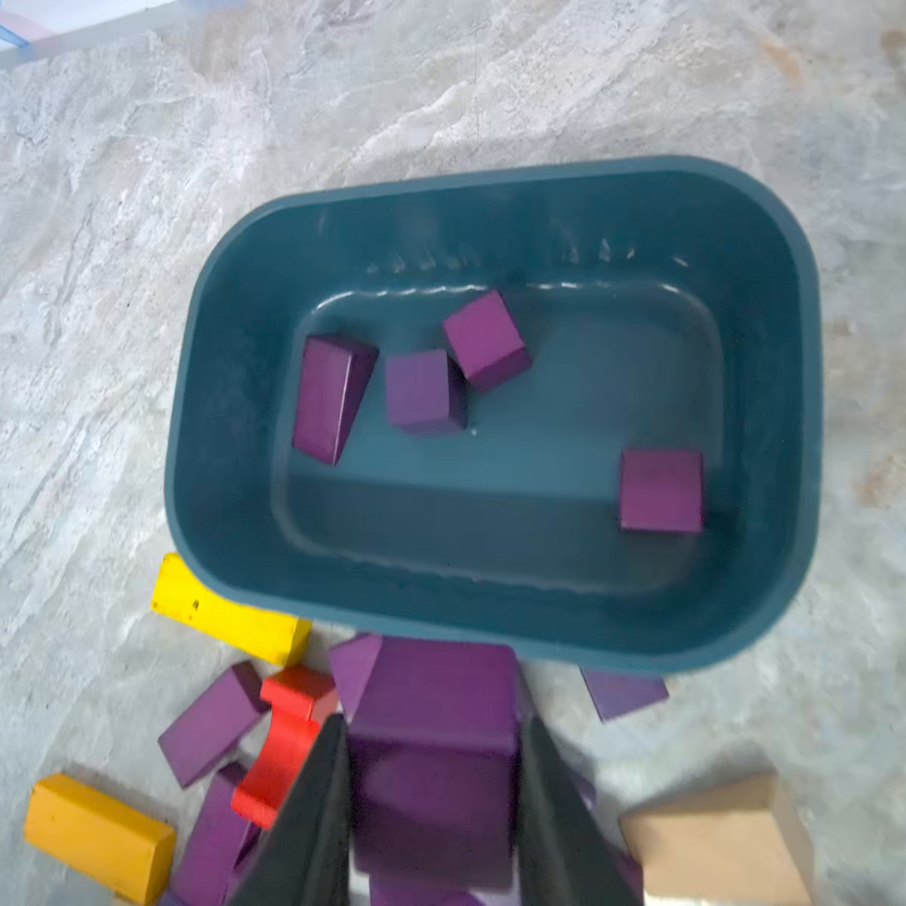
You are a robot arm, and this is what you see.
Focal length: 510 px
How long would the long purple brick at (229, 709) be if I held it up to a ruler? Give it in mm. Roughly is fine. 62 millimeters
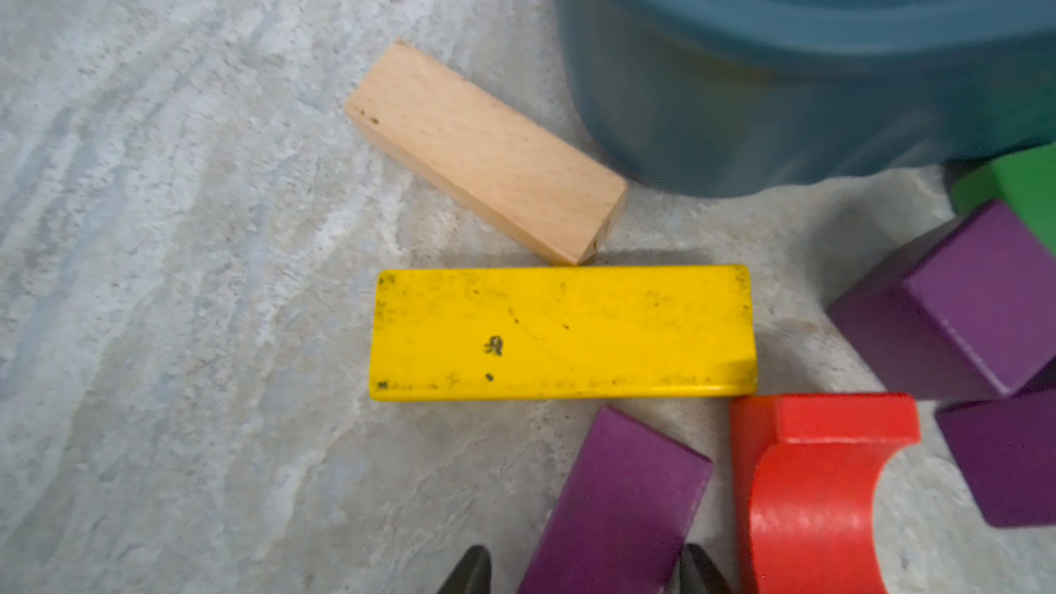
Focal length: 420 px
How long would the yellow bar be if I held it up to a ruler? Give it in mm. Roughly is fine. 88 millimeters
